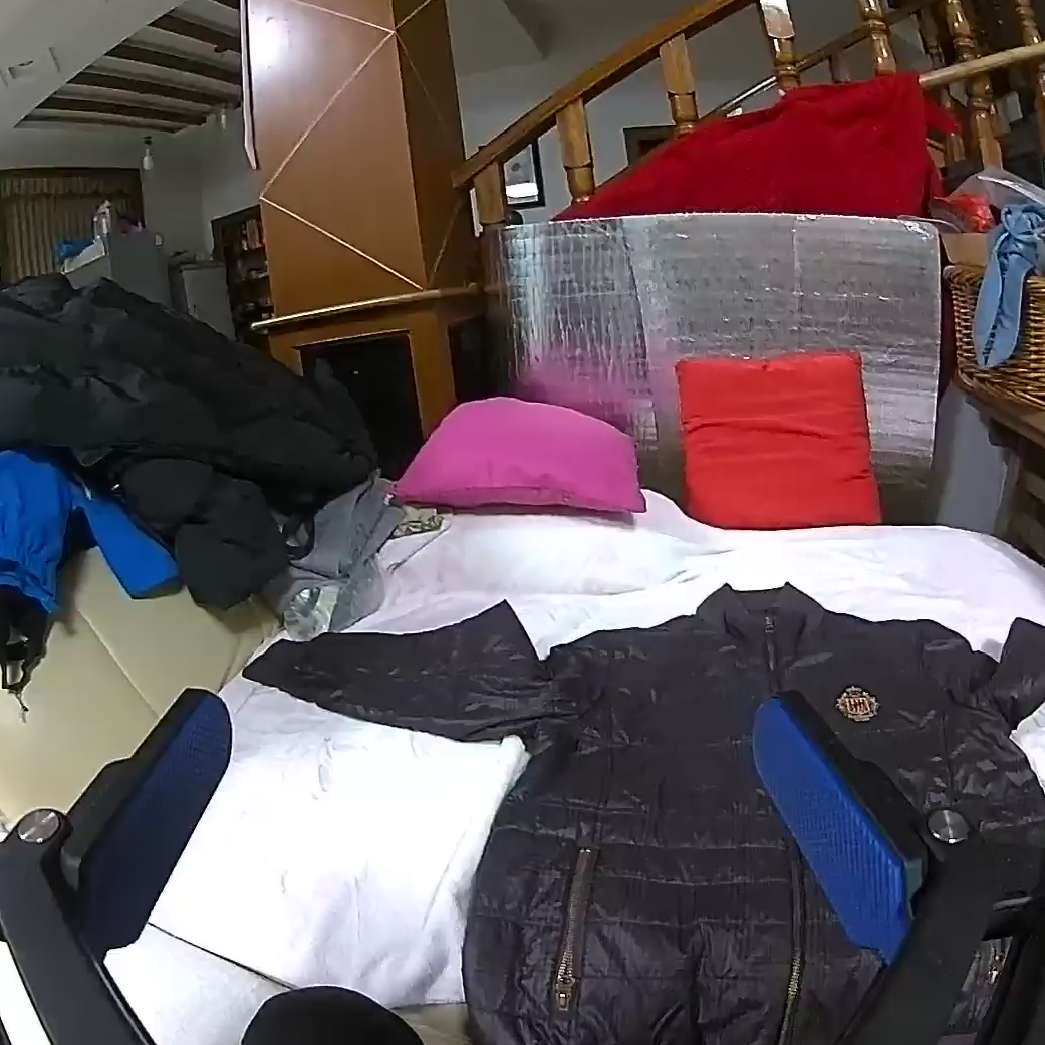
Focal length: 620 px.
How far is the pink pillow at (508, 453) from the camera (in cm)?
107.6
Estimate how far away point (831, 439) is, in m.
1.077
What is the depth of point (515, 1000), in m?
0.346
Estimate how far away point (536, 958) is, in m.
0.372
